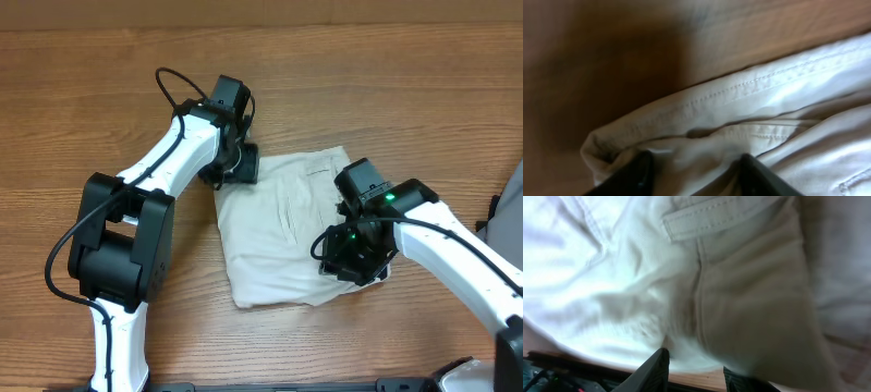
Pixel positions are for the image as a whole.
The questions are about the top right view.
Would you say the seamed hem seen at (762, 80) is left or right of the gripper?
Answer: right
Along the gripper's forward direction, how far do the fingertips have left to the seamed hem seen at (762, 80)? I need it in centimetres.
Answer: 2 cm
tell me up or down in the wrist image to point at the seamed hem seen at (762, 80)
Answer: up
